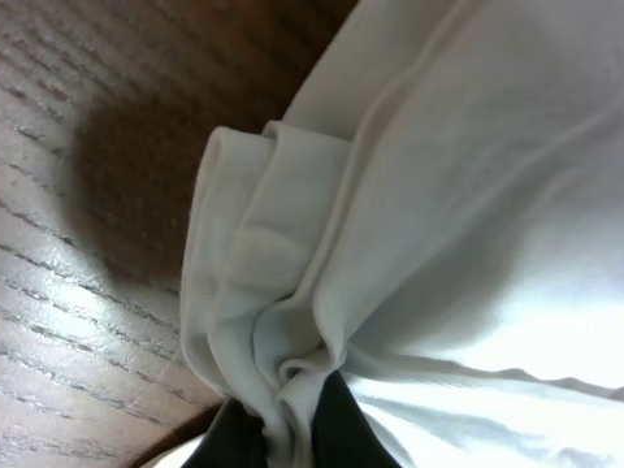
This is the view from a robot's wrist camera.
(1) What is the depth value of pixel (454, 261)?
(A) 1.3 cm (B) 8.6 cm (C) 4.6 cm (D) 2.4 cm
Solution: B
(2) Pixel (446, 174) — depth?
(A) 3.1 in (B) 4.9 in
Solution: A
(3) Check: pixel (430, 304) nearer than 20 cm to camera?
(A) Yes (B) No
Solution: A
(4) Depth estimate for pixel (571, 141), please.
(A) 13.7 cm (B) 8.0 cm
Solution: B
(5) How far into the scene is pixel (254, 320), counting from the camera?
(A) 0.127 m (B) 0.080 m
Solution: B
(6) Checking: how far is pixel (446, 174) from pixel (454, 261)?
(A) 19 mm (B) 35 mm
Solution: A
